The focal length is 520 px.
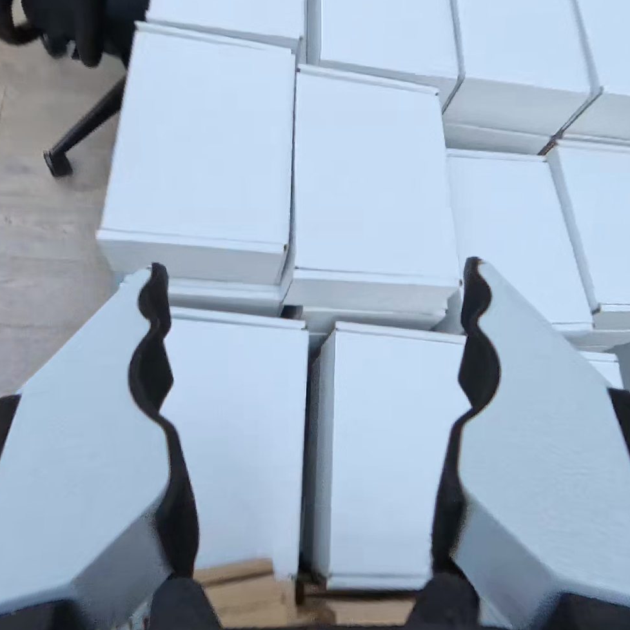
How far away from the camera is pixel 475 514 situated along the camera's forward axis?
0.227 feet

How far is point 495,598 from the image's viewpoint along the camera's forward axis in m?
0.070

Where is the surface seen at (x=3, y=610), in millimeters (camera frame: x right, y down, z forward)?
(-35, 34, 60)

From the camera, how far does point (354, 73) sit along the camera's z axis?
1.177 ft

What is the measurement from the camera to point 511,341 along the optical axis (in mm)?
100

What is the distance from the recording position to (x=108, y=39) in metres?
0.903

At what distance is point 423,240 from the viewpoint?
1.060 ft

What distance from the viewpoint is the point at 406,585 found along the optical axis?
0.987 feet

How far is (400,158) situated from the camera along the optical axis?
0.341 metres

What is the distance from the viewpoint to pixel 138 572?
0.069m
